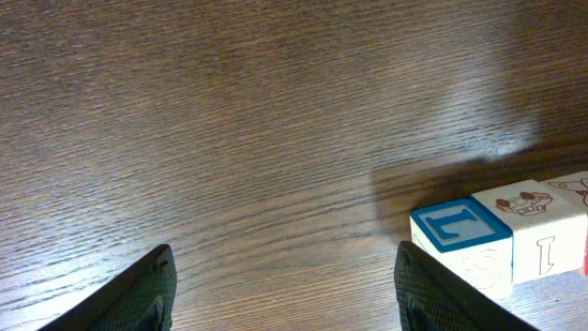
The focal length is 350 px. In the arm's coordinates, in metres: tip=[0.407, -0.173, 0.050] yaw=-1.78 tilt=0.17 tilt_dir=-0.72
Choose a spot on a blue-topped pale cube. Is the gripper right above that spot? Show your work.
Blue-topped pale cube: at (460, 232)
Where the gripper would land: (274, 175)
Error right in the picture ≈ 0.076 m
Error up in the picture ≈ -0.019 m
Picture right, in the arm's axes = (cos(yaw), sin(yaw)) = (cos(-1.78), sin(-1.78)) = (-0.208, -0.978)
Picture up, in the arm's axes = (-sin(yaw), cos(yaw)) = (0.978, -0.208)
Move = error right * picture right + error up * picture up = 0.076 * (-0.208, -0.978) + (-0.019) * (0.978, -0.208) = (-0.034, -0.070) m
Goal = tip + move = (0.407, -0.173) + (-0.034, -0.070) = (0.373, -0.243) m
Distance to move = sqrt((-0.034)^2 + (-0.070)^2) = 0.078 m
Lined up (within 0.02 m)? 0.078 >= 0.02, so no
